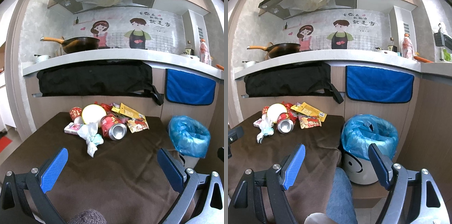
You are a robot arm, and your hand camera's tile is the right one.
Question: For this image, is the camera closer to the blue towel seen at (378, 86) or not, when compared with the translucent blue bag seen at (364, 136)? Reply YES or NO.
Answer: NO.

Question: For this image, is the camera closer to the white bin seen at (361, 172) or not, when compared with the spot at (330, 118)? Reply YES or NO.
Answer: YES.

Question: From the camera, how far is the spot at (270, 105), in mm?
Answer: 596

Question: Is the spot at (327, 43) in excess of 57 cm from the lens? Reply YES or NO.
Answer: YES.

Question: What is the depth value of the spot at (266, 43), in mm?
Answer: 816

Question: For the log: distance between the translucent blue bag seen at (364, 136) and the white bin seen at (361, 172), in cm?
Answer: 16.9

